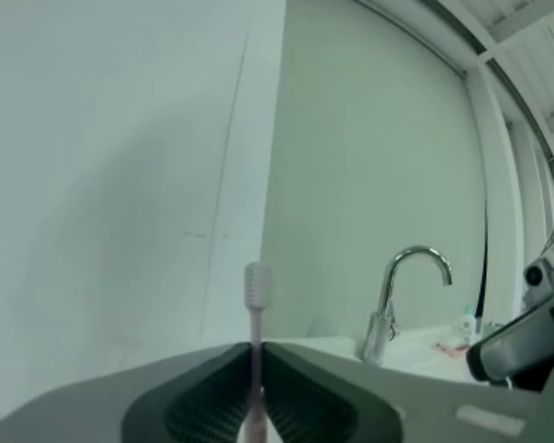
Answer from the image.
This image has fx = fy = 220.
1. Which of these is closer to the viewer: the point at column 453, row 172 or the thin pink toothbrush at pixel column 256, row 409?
the thin pink toothbrush at pixel column 256, row 409
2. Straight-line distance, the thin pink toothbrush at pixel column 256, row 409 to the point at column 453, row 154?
around 58.4 inches
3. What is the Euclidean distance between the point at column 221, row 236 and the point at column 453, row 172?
around 50.3 inches
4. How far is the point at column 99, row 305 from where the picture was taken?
around 12.0 inches
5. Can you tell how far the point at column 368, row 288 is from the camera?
around 27.9 inches
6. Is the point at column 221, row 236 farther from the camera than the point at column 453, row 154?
nope
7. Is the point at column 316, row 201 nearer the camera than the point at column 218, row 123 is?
nope
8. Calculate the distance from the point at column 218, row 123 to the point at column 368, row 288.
around 26.2 inches
